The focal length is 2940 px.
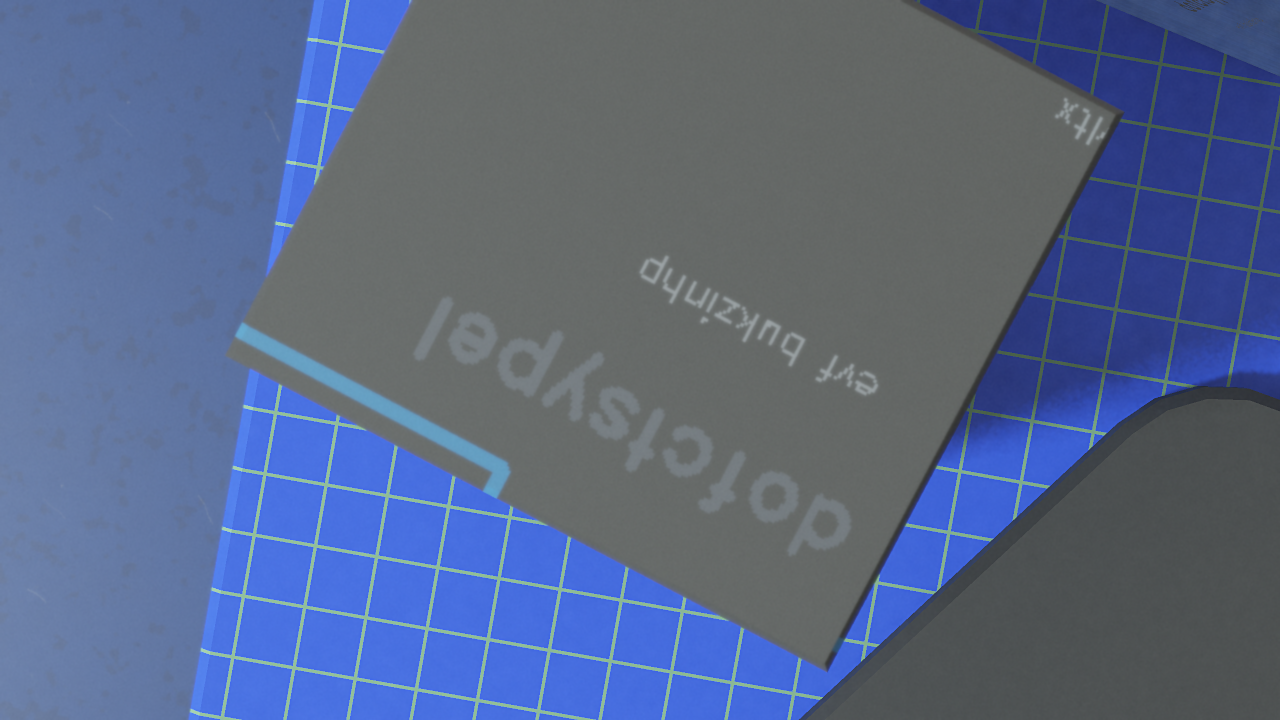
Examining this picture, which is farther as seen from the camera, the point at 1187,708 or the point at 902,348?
the point at 1187,708

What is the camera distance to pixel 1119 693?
0.518 m

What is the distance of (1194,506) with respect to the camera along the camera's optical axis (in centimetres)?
51.7

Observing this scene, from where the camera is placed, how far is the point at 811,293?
1.003 feet

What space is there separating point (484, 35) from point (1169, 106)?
24.7cm

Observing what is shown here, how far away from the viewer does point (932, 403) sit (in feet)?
1.004

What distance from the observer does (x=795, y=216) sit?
1.002 ft

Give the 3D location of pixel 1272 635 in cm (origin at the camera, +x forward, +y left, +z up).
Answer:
(51.8, -11.2, -4.9)

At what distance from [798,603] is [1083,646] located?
22.2 centimetres

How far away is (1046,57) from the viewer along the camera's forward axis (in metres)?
0.525

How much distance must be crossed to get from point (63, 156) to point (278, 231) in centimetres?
95.1

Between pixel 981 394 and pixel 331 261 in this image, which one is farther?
pixel 981 394

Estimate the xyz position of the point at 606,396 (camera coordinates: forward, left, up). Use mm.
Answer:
(306, 3, -4)

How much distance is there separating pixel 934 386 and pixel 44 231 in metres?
1.191

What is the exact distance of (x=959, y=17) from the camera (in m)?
0.525

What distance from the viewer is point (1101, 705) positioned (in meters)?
0.518

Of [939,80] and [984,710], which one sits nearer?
[939,80]

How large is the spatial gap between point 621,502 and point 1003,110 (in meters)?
0.057

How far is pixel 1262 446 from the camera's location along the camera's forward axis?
517 mm

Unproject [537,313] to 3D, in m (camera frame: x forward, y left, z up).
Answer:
(0.306, 0.011, 0.005)
